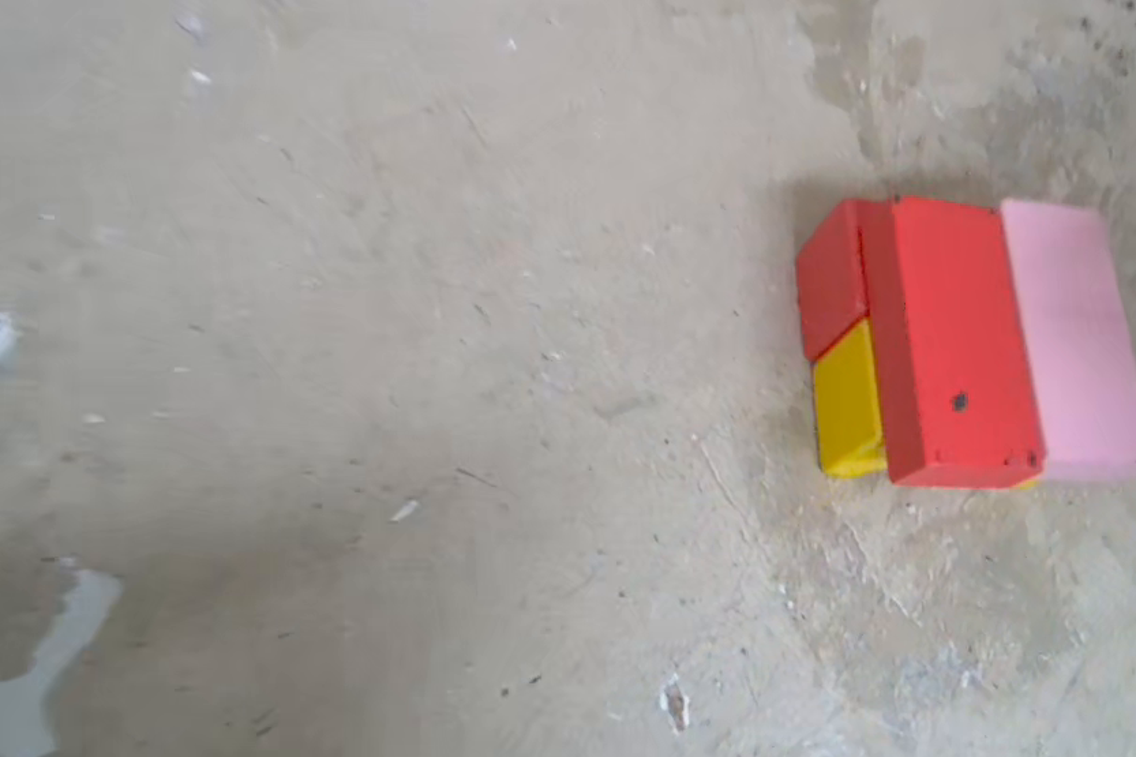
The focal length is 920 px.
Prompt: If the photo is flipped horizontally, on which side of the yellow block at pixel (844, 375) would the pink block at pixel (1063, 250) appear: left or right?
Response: left

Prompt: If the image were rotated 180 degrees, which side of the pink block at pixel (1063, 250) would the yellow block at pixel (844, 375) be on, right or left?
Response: right

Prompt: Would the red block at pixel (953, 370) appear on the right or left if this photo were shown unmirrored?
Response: right

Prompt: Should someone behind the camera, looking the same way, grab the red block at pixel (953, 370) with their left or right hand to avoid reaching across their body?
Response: right

